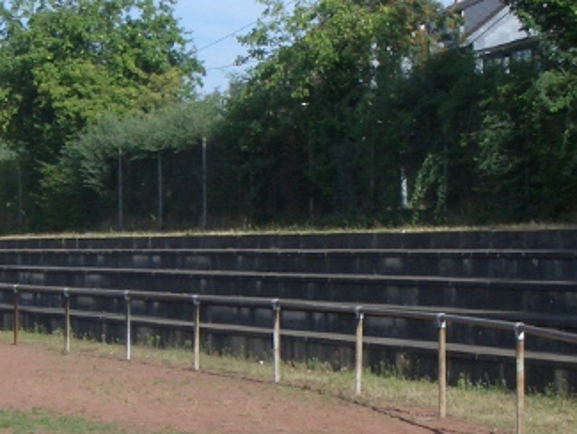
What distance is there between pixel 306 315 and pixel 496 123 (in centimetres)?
443

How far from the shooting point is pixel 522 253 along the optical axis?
1697 centimetres

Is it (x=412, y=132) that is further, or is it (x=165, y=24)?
(x=165, y=24)

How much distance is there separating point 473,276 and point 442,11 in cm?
2457

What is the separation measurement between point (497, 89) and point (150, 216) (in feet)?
40.3

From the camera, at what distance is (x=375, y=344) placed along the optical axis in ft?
58.3

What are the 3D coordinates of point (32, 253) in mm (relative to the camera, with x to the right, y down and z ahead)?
(-5856, 831, 30881)

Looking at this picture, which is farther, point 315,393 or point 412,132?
point 412,132

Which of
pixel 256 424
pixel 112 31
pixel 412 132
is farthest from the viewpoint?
pixel 112 31

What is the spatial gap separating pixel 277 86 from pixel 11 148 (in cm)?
1618

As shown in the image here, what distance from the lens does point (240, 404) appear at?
15116 millimetres

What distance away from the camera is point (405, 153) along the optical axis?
23.5 meters

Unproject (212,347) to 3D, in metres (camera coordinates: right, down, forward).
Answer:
(-1.21, 2.06, 21.48)

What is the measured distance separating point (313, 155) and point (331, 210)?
1.22m

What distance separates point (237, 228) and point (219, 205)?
1202 millimetres

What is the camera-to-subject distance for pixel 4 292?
2858 centimetres

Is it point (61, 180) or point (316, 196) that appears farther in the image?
point (61, 180)

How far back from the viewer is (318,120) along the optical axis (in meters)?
26.5

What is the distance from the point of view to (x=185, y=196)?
30.3m

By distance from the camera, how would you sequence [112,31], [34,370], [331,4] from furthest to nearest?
[112,31] > [331,4] > [34,370]

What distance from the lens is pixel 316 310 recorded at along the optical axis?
1827cm

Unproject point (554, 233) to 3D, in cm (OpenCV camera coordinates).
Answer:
(326, 21, 1723)

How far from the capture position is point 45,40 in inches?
1594
